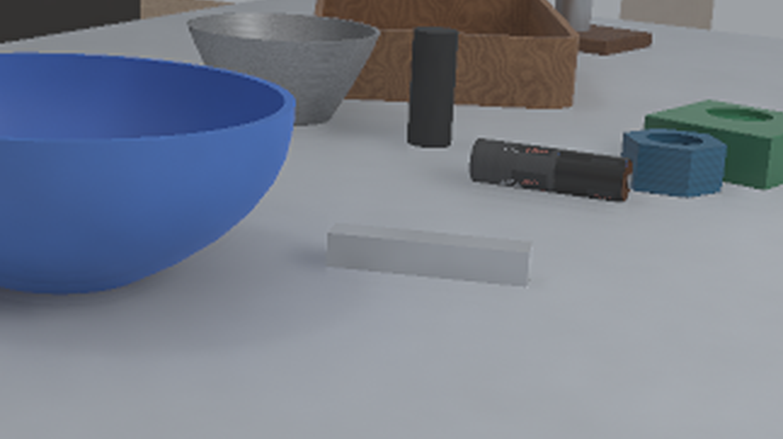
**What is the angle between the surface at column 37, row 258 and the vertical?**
About 48 degrees.

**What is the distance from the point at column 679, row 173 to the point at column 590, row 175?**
About 4.4 cm.

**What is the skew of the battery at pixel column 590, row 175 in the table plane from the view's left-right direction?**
About 22 degrees.

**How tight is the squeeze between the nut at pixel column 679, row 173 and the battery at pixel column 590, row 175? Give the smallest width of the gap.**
About 1.3 cm.

